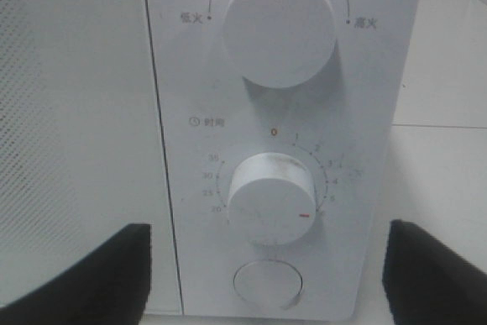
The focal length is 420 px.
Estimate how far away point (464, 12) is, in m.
0.899
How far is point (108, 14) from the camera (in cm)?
15.4
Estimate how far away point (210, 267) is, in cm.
22.0
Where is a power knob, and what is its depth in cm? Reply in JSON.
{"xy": [279, 23], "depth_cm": 13.6}
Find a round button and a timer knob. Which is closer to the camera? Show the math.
Round button: at (268, 284), depth ≈ 22.4 cm
Timer knob: at (272, 196), depth ≈ 17.2 cm
Comparison: 17.2 < 22.4
Closer to the camera: timer knob
